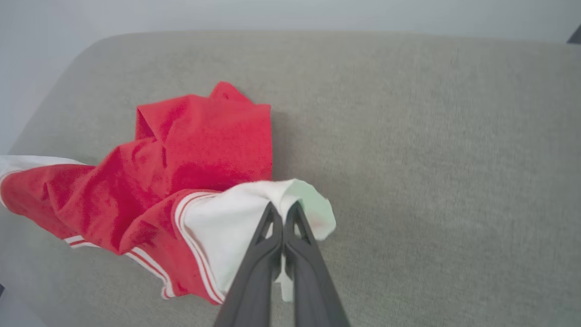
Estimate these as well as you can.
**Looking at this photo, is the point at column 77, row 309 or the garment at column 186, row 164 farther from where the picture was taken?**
Comparing the point at column 77, row 309 with the garment at column 186, row 164, the object at greater depth is the point at column 77, row 309.

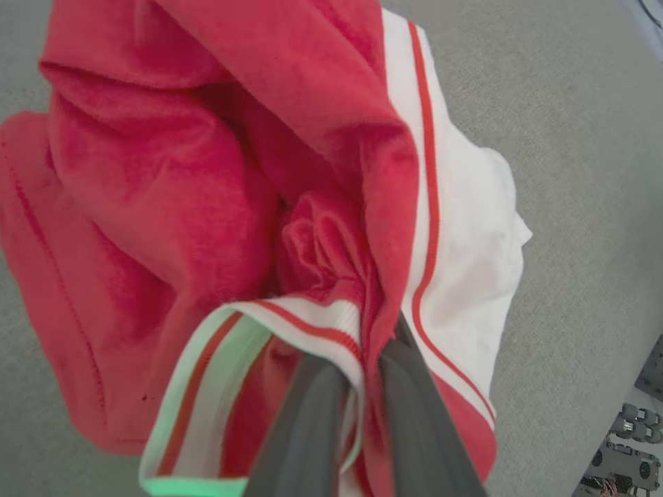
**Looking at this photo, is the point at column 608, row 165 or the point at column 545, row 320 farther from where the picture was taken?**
Comparing the point at column 608, row 165 with the point at column 545, row 320, the object at greater depth is the point at column 608, row 165.

